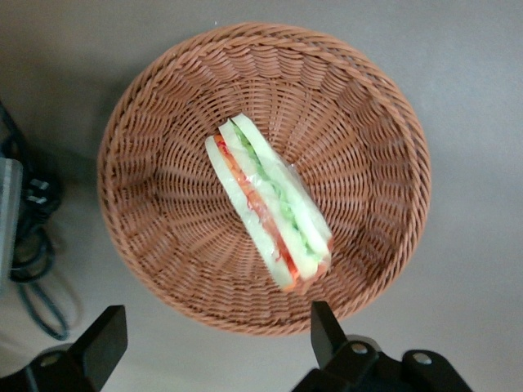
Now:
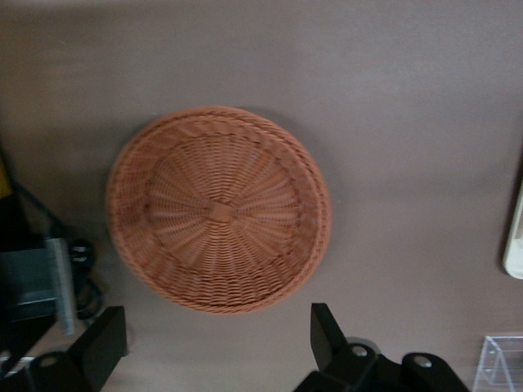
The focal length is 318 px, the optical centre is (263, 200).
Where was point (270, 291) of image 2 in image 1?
[290, 317]
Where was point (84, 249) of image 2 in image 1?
[47, 186]
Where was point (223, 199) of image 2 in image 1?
hidden
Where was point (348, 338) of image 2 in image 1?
on the gripper
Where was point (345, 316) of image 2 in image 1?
hidden
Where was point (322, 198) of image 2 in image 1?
[417, 219]
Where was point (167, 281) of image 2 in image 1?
[155, 265]
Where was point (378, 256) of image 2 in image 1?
[430, 307]
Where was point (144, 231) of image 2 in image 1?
[144, 187]
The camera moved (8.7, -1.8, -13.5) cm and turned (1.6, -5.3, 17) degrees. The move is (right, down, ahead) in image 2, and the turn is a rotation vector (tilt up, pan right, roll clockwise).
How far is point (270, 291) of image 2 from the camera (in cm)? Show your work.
In image 1: (290, 317)
Lens distortion: small
Without the rotation = (290, 317) rotated by (-1.6, 5.3, -17) degrees = (355, 311)
Shift in x = 355 - 270 = 85 px
Pixels from centre = 355 - 263 = 92 px
Depth = (focal length * move right - pixels from centre * move ahead) / shift = (318 * 8.7 - 92 * (-13.5)) / 85 = (2766.6 - (-1242)) / 85 = 4008.6 / 85 = 47.2 cm
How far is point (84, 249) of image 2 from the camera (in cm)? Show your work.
In image 1: (47, 186)
Lens distortion: small
Without the rotation = (47, 186) rotated by (-1.6, 5.3, -17) degrees = (93, 251)
Shift in x = 93 - 84 = 9 px, too small to triangulate
Depth ~ 47.7 cm
